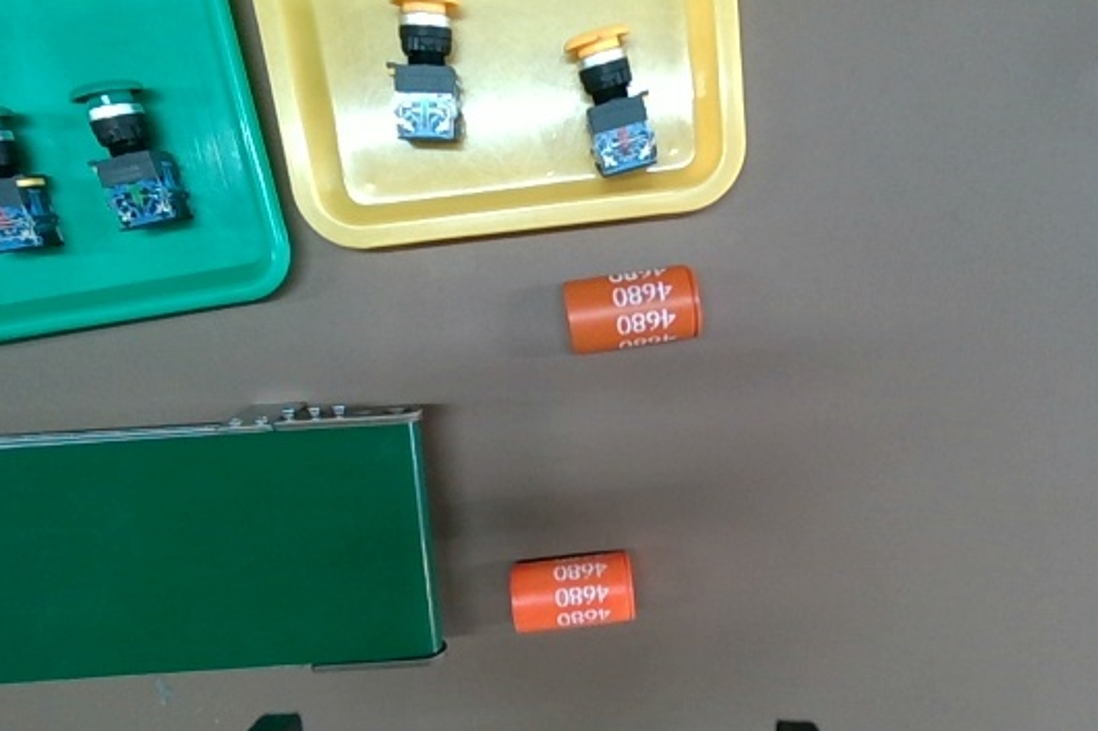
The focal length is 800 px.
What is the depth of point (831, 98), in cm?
48.8
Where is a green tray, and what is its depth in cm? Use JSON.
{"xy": [36, 25], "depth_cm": 45.7}
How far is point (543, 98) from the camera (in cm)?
48.2
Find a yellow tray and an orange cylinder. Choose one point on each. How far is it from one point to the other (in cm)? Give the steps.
Yellow tray: at (371, 191), depth ≈ 49.0 cm
Orange cylinder: at (639, 309), depth ≈ 48.0 cm
Gap in the image plane ≈ 17.9 cm
Depth gap = 49.0 - 48.0 = 1.0 cm
Total distance = √(gap in the image plane² + depth gap²) = √(17.9² + 1.0²) = 17.9 cm
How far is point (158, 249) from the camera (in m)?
0.491
